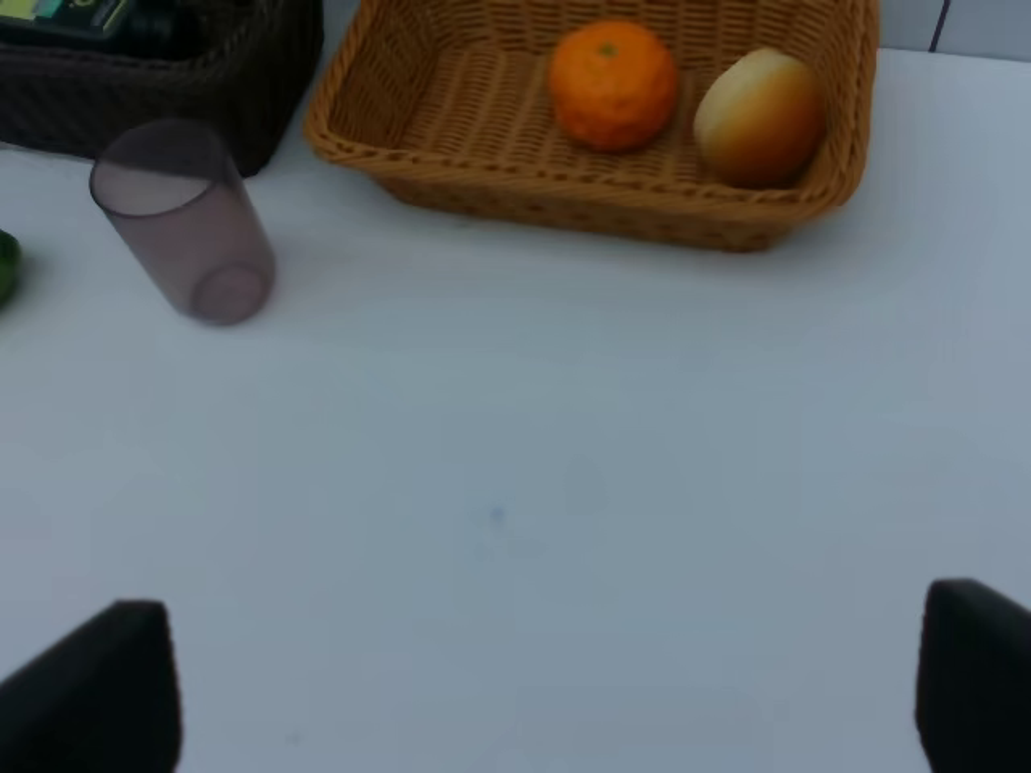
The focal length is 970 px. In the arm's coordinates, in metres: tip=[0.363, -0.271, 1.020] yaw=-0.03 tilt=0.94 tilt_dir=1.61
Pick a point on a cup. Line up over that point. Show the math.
Cup: pixel (181, 223)
Spot straight below the gripper: below the image
Offset right in the image ≈ -0.187 m
Offset up in the image ≈ 0.283 m
Image right, in the arm's axes = (cos(yaw), sin(yaw)) = (cos(-0.03), sin(-0.03)) = (1.000, -0.030)
Image up, in the arm's axes = (-sin(yaw), cos(yaw)) = (0.030, 1.000)
Move = offset right · image right + offset up · image up = -0.187 · (1.000, -0.030) + 0.283 · (0.030, 1.000) = (-0.179, 0.289) m
New position = tip + move = (0.363, -0.271) + (-0.179, 0.289) = (0.184, 0.018) m
Distance to move = √((-0.179)² + 0.289²) = 0.340 m
Lined up already (within 0.02 m)? 0.340 ≥ 0.02, so no
